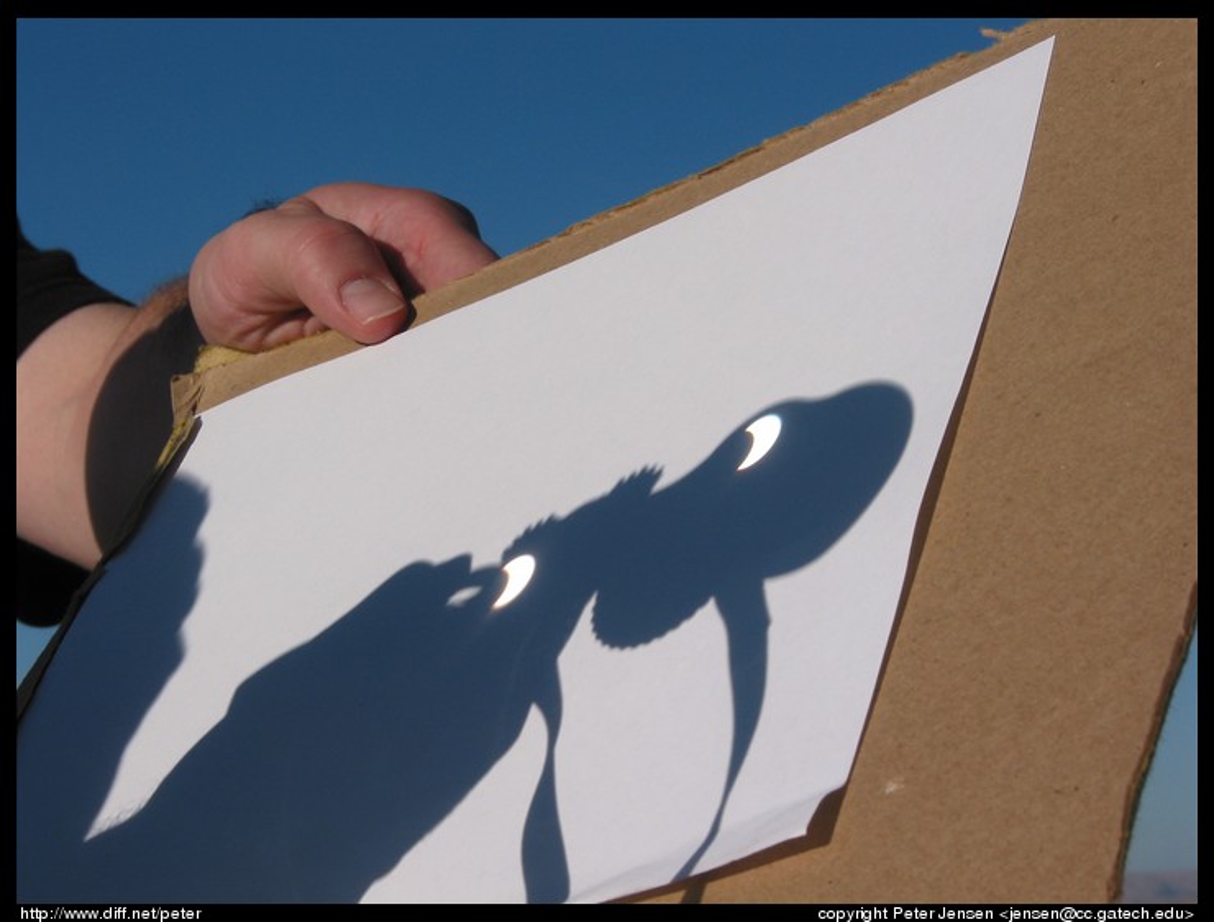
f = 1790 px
Input: Quick question, how long is the white paper sheet at pixel <634, 599>?
Output: 30.0 cm
